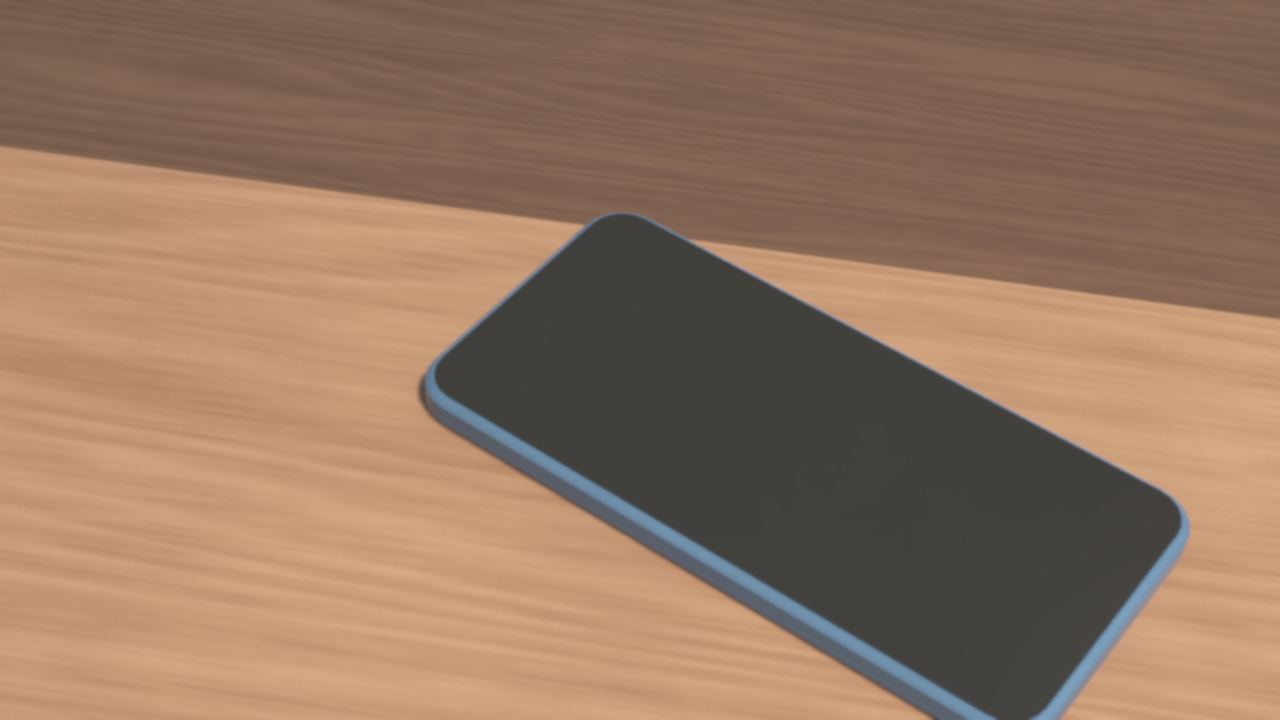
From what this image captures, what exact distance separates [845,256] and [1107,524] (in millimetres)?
1111

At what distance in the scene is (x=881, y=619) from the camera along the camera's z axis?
448 millimetres

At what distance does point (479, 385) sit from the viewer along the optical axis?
0.487 meters

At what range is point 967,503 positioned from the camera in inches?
18.43

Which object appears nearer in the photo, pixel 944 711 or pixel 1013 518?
pixel 944 711

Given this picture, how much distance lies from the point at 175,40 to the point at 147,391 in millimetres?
1263

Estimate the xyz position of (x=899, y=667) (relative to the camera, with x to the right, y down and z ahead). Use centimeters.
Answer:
(4.9, 5.9, 44.0)

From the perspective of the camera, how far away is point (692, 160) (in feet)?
5.360

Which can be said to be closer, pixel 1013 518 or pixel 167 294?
pixel 1013 518

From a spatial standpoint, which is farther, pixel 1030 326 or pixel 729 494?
pixel 1030 326

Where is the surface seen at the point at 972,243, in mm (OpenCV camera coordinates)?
(228, -80, 1582)

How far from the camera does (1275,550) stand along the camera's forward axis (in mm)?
472

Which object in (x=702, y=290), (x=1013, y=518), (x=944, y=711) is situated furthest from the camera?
(x=702, y=290)

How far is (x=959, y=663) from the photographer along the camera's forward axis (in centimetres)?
44.1

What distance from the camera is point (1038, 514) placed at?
46.7 cm

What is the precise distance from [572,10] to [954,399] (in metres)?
1.294

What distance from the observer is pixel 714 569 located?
1.500 feet

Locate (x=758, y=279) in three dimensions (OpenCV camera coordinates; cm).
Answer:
(2.6, -1.8, 51.1)

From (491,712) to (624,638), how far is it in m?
0.031

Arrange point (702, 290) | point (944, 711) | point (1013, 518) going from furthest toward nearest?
point (702, 290) → point (1013, 518) → point (944, 711)

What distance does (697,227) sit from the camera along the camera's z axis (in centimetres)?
158.6

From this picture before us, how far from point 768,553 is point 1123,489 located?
0.076 metres

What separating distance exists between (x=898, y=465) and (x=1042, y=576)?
3.9 centimetres
